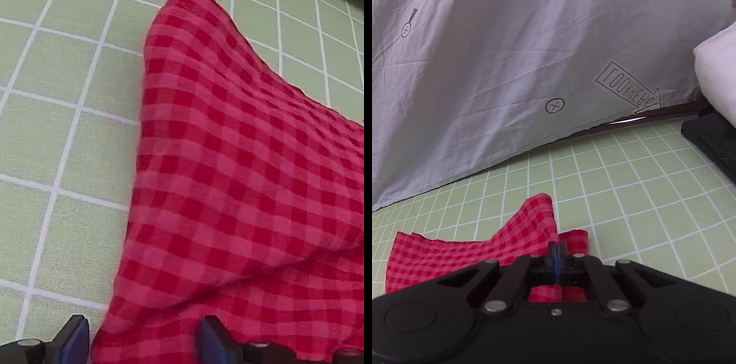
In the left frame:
In three-dimensional space, how far apart are the red checked cloth located at (285,213) and the surface at (182,87), in centimetres?
7.5 cm
In three-dimensional space, how far apart are the surface at (240,328) and the surface at (2,120), in centimetres?
14.8 cm
In three-dimensional space, how far apart are the surface at (290,201) and the surface at (255,30), in centimetres?
14.4 cm
In three-dimensional space, how far apart are the surface at (210,18) and the surface at (235,315), in centimetres?
15.0 cm
I'd like the distance from the camera to the surface at (255,30). (in centimetres)
27.9 cm
From where this photo was taken, how far away is the red checked cloth located at (285,213), in centimetres?
19.1 cm
The surface at (290,201) or the surface at (240,328), farther from camera?
The surface at (290,201)
Between the surface at (235,315) and the surface at (210,18), what's closest to the camera?
The surface at (235,315)
